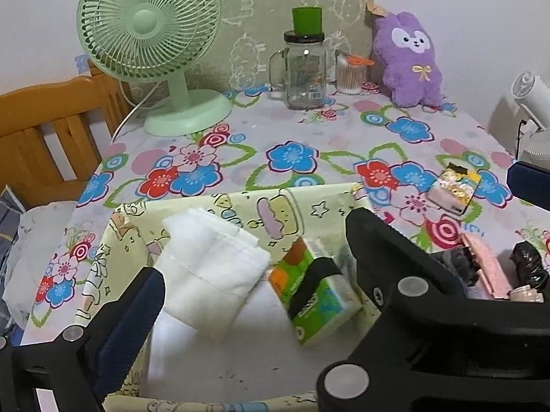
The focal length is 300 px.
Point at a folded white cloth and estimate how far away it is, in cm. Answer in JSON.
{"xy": [215, 276], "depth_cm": 20.2}
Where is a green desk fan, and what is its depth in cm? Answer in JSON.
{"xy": [151, 30], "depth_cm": 34.8}
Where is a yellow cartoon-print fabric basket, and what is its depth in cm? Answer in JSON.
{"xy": [225, 203], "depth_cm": 22.3}
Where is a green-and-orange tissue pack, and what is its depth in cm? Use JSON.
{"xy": [318, 302], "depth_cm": 20.4}
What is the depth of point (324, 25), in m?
0.583
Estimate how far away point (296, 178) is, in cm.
39.5
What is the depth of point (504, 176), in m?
0.372
